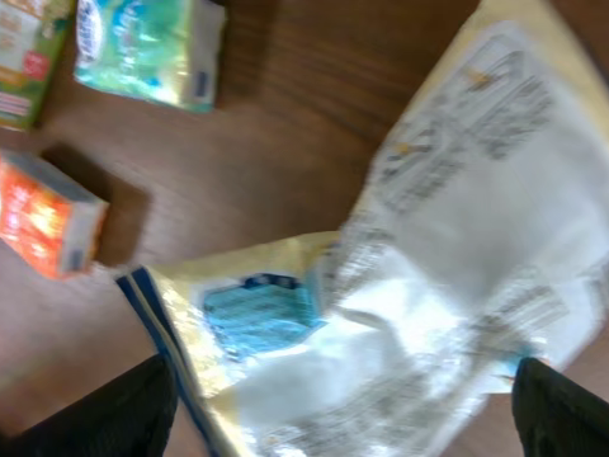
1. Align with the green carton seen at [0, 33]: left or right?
I'd say left.
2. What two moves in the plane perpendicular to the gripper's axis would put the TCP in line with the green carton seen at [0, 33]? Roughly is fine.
It's 0.19 meters left and 0.07 meters up in the gripper's frame.
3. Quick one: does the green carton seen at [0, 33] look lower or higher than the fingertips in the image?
In the image, the green carton seen at [0, 33] appears higher than the fingertips.
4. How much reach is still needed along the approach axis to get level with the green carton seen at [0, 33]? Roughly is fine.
Roughly 0.18 meters ahead of the tips.
